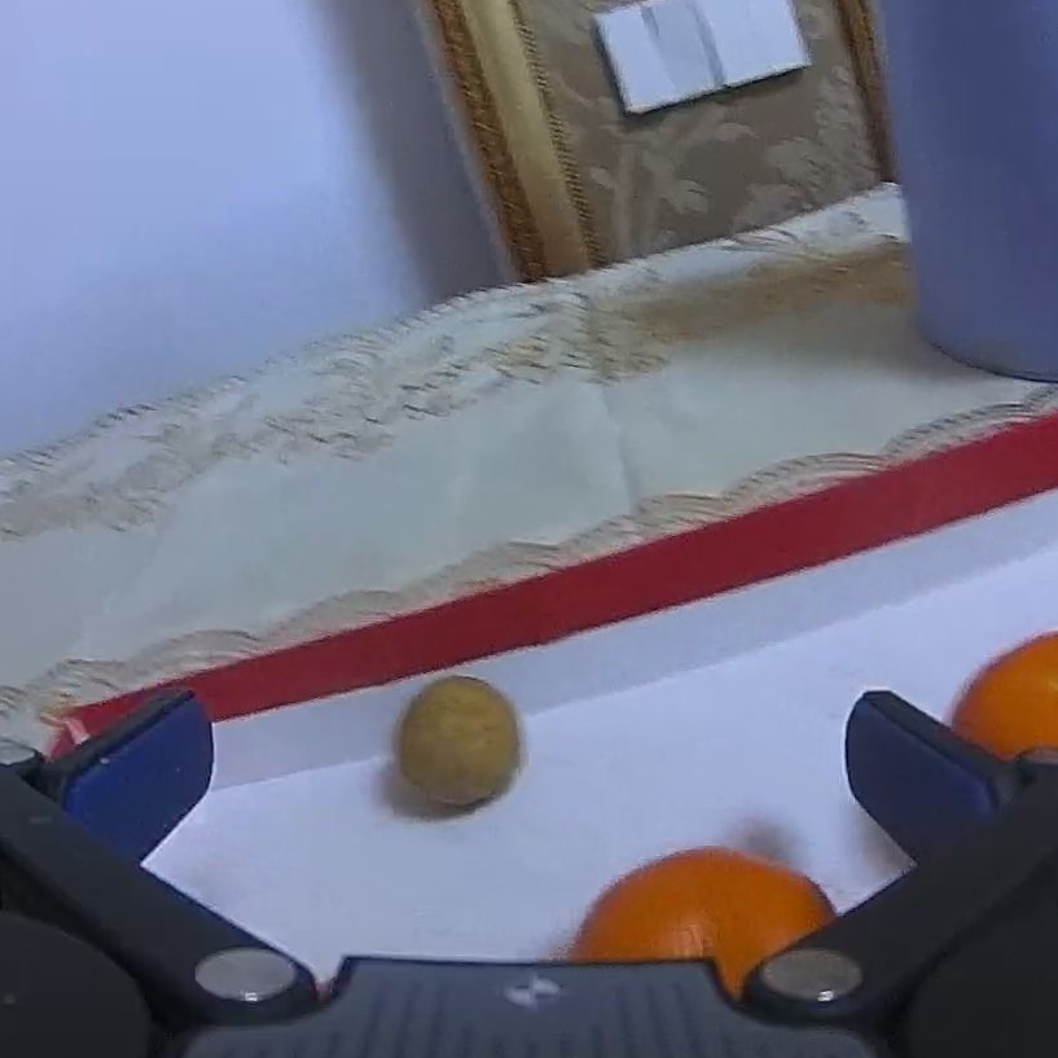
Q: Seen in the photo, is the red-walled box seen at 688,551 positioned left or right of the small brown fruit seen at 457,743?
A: Right.
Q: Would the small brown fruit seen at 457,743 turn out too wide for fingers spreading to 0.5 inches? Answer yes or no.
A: Yes.
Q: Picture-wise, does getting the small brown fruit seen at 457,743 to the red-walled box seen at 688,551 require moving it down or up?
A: Up.
